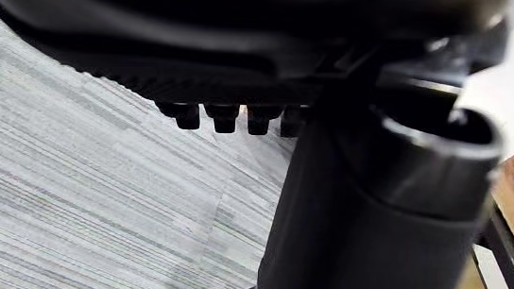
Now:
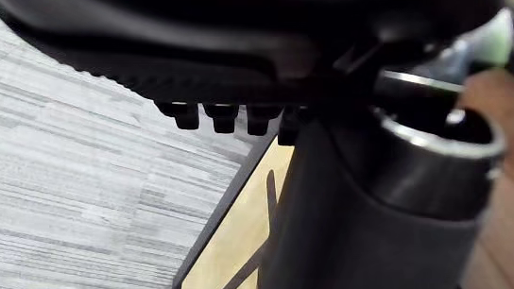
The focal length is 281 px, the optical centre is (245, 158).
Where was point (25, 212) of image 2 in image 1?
[131, 210]
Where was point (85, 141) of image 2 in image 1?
[177, 153]
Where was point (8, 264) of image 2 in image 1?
[119, 256]
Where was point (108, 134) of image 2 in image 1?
[194, 150]
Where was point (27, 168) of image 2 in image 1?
[134, 170]
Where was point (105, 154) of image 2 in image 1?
[191, 168]
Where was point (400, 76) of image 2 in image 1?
moved
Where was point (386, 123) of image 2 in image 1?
on the gripper
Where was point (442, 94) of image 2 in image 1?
on the gripper
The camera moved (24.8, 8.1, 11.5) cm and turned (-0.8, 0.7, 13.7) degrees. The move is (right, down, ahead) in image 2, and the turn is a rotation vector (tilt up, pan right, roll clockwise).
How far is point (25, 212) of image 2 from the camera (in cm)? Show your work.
In image 1: (131, 210)
Lens distortion: small
Without the rotation = (131, 210) rotated by (0.8, -0.7, -13.7) degrees = (143, 232)
Parallax in x = 143 − 25 = 118 px
Pixels from centre = 143 − 245 = -102 px
Depth = (focal length × move right − pixels from centre × move ahead) / parallax = (281 × 24.8 − (-102) × 11.5) / 118 = (6968.8 − (-1173)) / 118 = 8141.8 / 118 = 69.0 cm
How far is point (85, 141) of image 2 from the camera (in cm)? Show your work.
In image 1: (177, 153)
Lens distortion: small
Without the rotation = (177, 153) rotated by (0.8, -0.7, -13.7) degrees = (174, 166)
Parallax in x = 174 − 85 = 89 px
Pixels from centre = 174 − 245 = -71 px
Depth = (focal length × move right − pixels from centre × move ahead) / parallax = (281 × 24.8 − (-71) × 11.5) / 89 = (6968.8 − (-816.5)) / 89 = 7785.3 / 89 = 87.5 cm
